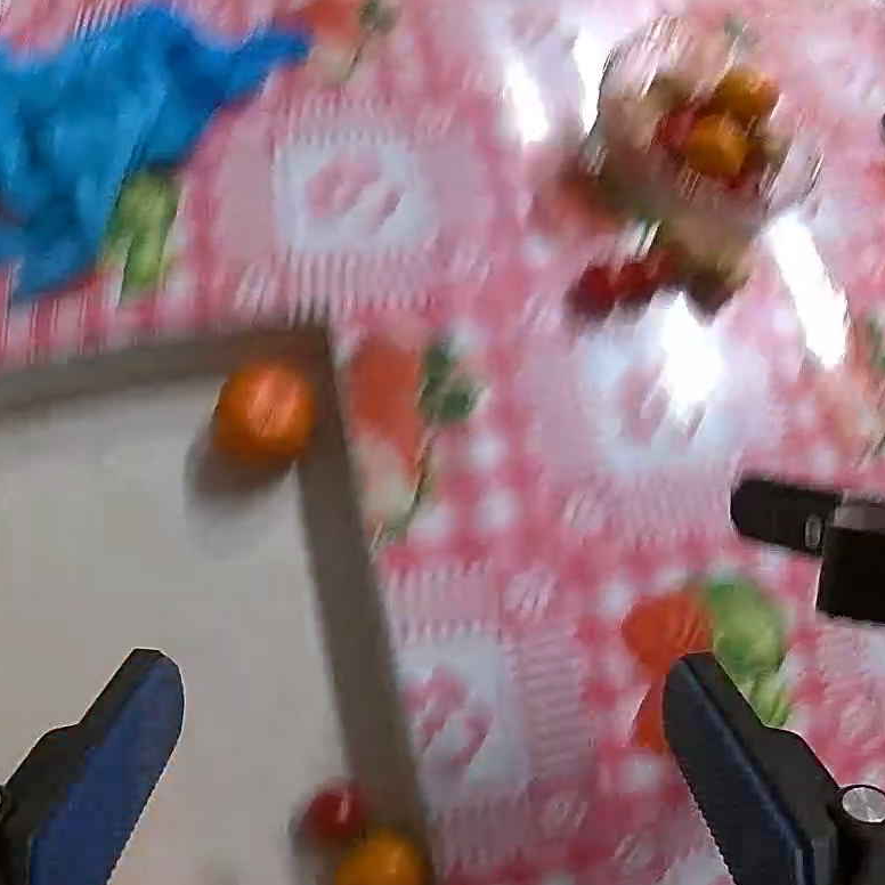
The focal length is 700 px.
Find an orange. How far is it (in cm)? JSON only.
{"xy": [264, 411], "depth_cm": 25.6}
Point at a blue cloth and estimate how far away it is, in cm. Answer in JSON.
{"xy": [73, 135], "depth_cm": 28.2}
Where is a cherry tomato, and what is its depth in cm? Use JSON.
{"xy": [338, 810], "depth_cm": 23.7}
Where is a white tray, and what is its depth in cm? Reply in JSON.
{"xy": [96, 557], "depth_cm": 26.4}
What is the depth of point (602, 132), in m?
0.300
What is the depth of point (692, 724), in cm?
9.8
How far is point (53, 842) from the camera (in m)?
0.066
